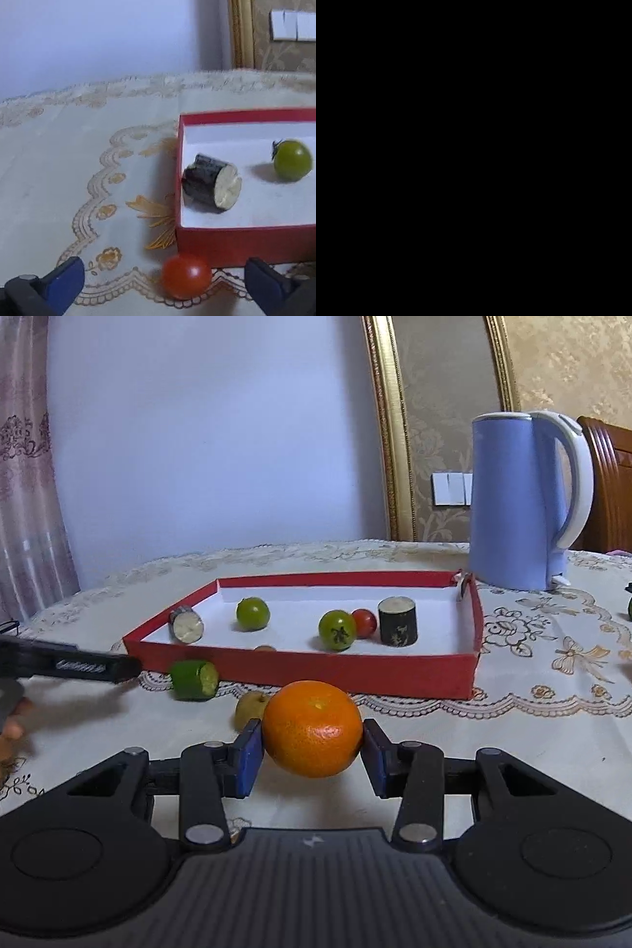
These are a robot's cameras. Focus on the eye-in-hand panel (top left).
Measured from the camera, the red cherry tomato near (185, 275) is 16.0 centimetres away.
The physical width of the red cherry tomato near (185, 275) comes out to 2.8 centimetres.
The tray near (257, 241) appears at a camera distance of 16.7 centimetres.
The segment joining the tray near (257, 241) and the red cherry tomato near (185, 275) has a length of 4.5 centimetres.
